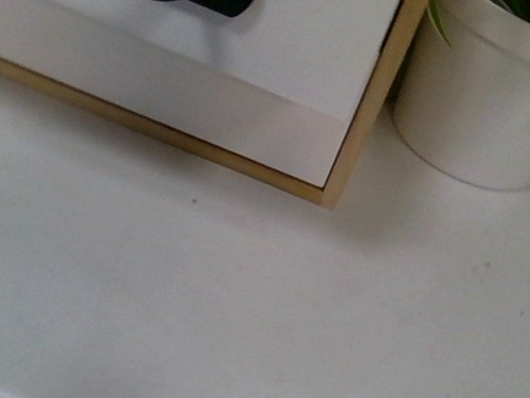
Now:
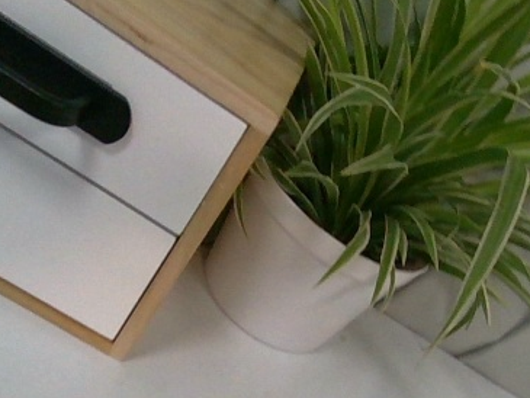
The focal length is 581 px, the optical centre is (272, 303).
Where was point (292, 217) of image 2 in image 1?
[494, 21]
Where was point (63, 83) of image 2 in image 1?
out of view
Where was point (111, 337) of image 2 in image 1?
[320, 184]
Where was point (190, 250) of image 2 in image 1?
[398, 62]
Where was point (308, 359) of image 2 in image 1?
[521, 197]
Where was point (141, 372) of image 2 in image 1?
[355, 219]
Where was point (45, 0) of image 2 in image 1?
out of view
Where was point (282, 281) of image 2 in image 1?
[487, 104]
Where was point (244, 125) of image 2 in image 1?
out of view
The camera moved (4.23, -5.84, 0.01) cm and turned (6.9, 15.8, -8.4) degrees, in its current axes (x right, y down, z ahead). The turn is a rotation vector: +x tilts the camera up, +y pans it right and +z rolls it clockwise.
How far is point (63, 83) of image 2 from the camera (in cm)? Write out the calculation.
In image 1: out of view, so can't triangulate
Depth by eye: about 28.6 cm
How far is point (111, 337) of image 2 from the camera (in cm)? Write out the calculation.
In image 1: (320, 184)
Lens distortion: small
Without the rotation = (320, 184) rotated by (-6.9, -15.8, 8.4) degrees = (171, 251)
Disparity in y = 251 - 337 = -86 px
Pixels from centre = 251 - 303 = -52 px
Depth = (focal length * move down - pixels from centre * move ahead) / disparity = (581 * (-5.84) - (-52) * 0.01) / (-86) = (-3393.04 - (-0.52)) / (-86) = -3392.52 / (-86) = 39.4 cm
